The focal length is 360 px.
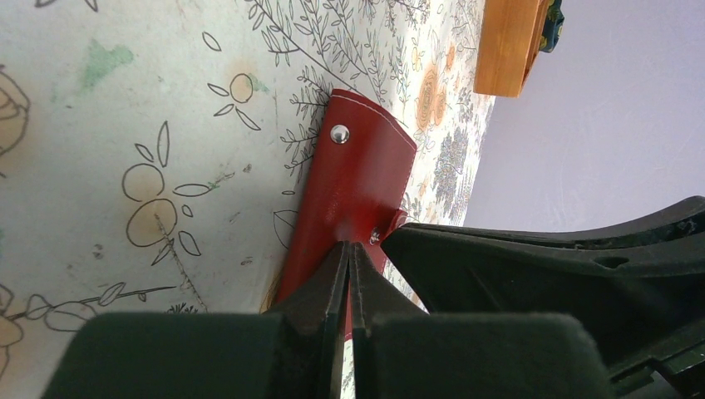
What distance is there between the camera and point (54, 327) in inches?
2.72

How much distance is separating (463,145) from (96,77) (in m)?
0.40

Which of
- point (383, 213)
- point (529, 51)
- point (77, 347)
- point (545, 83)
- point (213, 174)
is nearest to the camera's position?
point (77, 347)

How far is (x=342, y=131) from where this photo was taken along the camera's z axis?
0.13m

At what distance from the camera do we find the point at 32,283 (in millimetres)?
64

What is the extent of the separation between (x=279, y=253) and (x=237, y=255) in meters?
0.02

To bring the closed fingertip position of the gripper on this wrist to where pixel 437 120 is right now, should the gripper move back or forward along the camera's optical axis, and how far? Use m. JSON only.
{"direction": "forward", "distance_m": 0.143}

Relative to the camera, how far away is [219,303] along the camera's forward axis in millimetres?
110

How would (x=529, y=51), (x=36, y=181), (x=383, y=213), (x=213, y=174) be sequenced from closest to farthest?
(x=36, y=181), (x=213, y=174), (x=383, y=213), (x=529, y=51)

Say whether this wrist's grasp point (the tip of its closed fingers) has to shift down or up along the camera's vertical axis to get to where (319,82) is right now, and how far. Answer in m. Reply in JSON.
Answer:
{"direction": "up", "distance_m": 0.062}

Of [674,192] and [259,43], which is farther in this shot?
[674,192]

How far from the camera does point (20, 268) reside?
0.06m

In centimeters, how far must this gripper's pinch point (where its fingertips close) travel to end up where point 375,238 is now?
2.8

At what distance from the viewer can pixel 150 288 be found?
0.09m

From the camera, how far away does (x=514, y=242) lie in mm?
146

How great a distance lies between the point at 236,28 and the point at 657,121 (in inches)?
26.99

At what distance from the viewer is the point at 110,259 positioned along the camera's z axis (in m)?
0.08

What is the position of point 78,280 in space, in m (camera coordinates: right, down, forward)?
(-0.056, 0.016, 0.071)

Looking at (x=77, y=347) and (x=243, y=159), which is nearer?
(x=77, y=347)

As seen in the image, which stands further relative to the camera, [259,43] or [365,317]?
[259,43]

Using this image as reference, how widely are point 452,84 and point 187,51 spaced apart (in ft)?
0.88

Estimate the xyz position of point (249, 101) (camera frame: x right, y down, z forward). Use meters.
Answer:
(-0.030, -0.029, 0.101)

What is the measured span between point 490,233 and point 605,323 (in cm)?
5.0

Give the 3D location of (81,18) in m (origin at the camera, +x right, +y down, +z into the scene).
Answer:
(-0.047, -0.032, 0.061)

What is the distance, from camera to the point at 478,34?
1.148 ft

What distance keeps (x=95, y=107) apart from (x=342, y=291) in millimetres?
68

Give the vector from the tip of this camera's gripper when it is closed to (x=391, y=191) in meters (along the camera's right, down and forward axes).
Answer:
(0.021, -0.024, 0.026)
